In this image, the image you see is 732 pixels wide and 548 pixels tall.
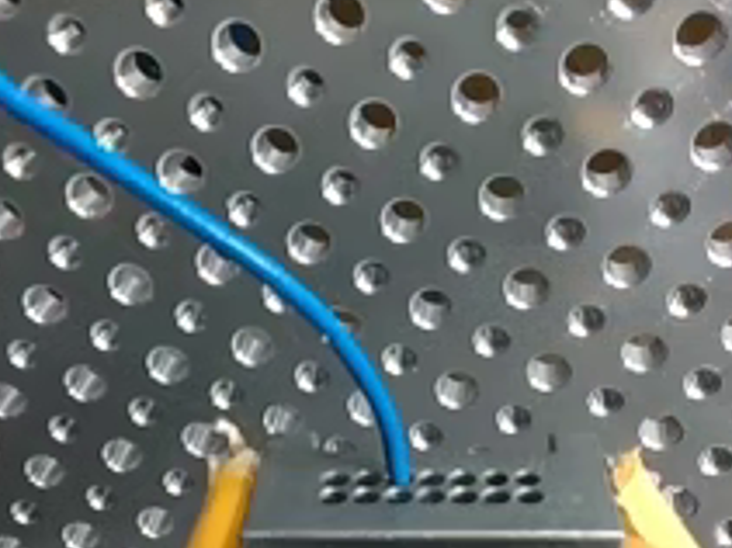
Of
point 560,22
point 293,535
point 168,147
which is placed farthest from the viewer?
point 168,147

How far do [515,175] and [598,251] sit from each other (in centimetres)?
2.3

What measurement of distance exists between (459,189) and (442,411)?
2.03 inches

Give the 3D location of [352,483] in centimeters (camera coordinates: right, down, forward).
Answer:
(-0.2, 2.6, 12.7)

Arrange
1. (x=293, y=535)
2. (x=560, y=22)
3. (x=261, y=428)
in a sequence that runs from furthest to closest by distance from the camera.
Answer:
(x=261, y=428), (x=560, y=22), (x=293, y=535)

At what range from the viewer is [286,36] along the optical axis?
0.20 meters

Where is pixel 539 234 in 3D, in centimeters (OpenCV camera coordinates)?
(3.4, -0.8, 20.5)

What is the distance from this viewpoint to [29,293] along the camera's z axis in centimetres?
22.8

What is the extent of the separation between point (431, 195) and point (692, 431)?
0.252 ft

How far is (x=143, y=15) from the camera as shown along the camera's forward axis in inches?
7.75

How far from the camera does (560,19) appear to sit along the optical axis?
18.7 centimetres

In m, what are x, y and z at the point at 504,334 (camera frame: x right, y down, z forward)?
(0.029, 0.013, 0.220)

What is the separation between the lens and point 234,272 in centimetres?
22.1

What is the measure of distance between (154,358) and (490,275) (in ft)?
0.25

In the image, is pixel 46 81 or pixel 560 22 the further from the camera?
pixel 46 81

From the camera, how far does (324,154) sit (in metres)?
0.20

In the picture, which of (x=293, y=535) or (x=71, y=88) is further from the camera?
(x=71, y=88)

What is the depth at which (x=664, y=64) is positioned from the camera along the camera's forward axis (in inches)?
7.40

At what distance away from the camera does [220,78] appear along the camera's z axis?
0.20 metres

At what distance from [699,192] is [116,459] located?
144mm

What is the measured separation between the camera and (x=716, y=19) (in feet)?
0.61

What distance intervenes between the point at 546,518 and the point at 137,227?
12.5 cm
